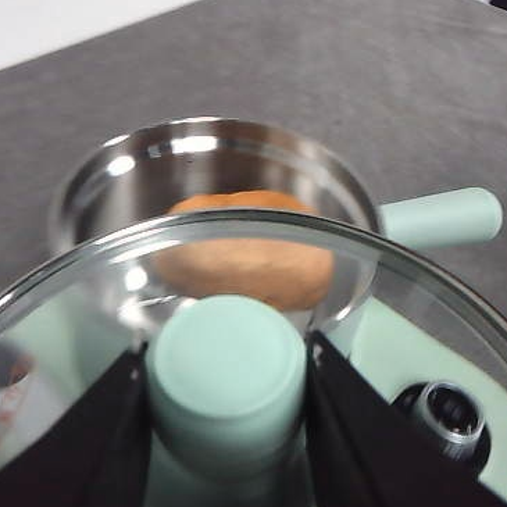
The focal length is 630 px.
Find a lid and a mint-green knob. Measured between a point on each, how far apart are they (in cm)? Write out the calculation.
Lid: at (156, 282), depth ≈ 19.4 cm
Mint-green knob: at (227, 359), depth ≈ 11.2 cm
Offset across the image ≈ 2.2 cm
Depth offset = 19.4 - 11.2 = 8.2 cm
Straight-line distance = sqrt(offset across the image^2 + depth offset^2) = sqrt(2.2^2 + 8.2^2) = 8.5 cm
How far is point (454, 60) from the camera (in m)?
0.71
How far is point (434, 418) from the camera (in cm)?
30.1
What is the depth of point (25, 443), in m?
0.16
